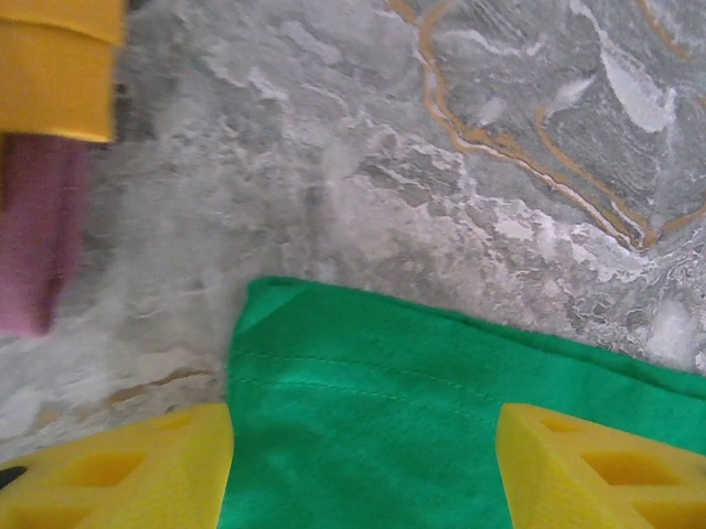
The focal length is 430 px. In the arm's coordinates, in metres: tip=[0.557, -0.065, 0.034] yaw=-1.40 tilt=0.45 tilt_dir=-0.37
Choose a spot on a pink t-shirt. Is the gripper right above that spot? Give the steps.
Pink t-shirt: pixel (39, 248)
Where the gripper would land: (357, 415)
Gap right in the image ~ -0.056 m
Gap up in the image ~ 0.040 m
Image right, in the arm's axes = (cos(yaw), sin(yaw)) = (cos(-1.40), sin(-1.40)) = (0.170, -0.985)
Image up, in the arm's axes = (-sin(yaw), cos(yaw)) = (0.985, 0.170)
Move = gap right * image right + gap up * image up = -0.056 * (0.170, -0.985) + 0.040 * (0.985, 0.170) = (0.030, 0.062) m
Goal = tip + move = (0.557, -0.065) + (0.030, 0.062) = (0.587, -0.003) m
Distance to move = sqrt(0.030**2 + 0.062**2) = 0.069 m
Lined up (within 0.02 m)? 0.069 >= 0.02, so no
